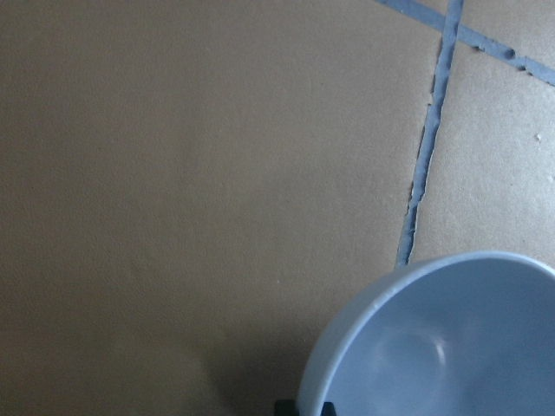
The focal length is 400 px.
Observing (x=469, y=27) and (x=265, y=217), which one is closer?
(x=265, y=217)

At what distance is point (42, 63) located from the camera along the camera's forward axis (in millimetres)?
159

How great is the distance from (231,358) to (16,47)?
15.6 cm

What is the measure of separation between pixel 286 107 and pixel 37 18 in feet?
0.354

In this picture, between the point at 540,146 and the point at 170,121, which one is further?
the point at 540,146

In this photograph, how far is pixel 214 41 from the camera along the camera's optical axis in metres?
0.181

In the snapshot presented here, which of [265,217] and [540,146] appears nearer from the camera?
[265,217]

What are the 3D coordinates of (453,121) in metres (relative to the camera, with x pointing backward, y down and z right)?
(-0.224, -0.049, 0.097)

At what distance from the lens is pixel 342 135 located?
0.202 meters

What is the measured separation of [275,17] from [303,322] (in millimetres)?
146

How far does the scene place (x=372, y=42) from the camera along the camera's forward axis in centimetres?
20.7

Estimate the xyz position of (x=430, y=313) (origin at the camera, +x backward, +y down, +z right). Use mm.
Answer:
(-190, 49, 72)

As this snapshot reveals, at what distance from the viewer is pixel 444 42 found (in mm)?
222

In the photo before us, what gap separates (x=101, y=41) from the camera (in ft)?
0.543

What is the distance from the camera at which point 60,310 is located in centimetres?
16.1

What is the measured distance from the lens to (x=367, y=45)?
206 mm

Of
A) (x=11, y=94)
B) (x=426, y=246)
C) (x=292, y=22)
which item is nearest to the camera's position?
(x=11, y=94)

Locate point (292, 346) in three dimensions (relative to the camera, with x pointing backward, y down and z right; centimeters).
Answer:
(-19.4, 6.5, 0.7)

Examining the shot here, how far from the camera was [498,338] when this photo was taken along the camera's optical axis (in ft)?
0.622

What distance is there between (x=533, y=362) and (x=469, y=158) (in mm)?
109

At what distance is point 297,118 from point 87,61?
94mm

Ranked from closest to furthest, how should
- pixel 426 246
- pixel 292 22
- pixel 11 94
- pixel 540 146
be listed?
pixel 11 94 < pixel 292 22 < pixel 426 246 < pixel 540 146

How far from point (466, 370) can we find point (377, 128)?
0.128m
